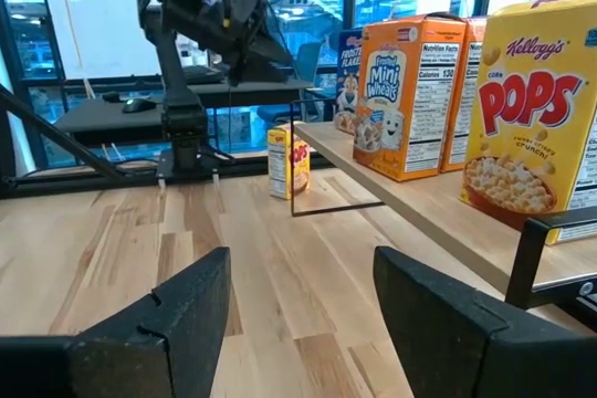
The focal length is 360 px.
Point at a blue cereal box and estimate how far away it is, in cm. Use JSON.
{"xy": [351, 37], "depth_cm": 42.3}
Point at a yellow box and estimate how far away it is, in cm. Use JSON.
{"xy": [280, 133], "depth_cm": 60.3}
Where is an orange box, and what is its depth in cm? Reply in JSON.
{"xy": [469, 64], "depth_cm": 27.2}
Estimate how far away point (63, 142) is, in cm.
67.1
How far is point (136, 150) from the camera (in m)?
1.068
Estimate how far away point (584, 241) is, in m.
0.201
